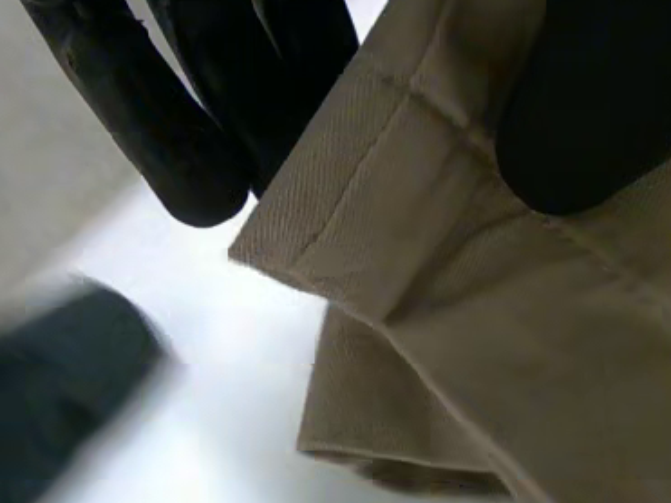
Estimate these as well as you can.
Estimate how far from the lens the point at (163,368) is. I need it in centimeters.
About 27.9 centimeters.
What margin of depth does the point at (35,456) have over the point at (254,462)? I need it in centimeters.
Around 4.5 centimeters deeper.
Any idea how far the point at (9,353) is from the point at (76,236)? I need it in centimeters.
Approximately 28.0 centimeters.
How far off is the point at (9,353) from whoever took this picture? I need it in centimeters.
Its depth is about 26.7 centimeters.
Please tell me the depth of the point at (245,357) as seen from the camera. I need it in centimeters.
Around 25.4 centimeters.
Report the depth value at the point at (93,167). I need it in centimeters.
Maybe 54.5 centimeters.
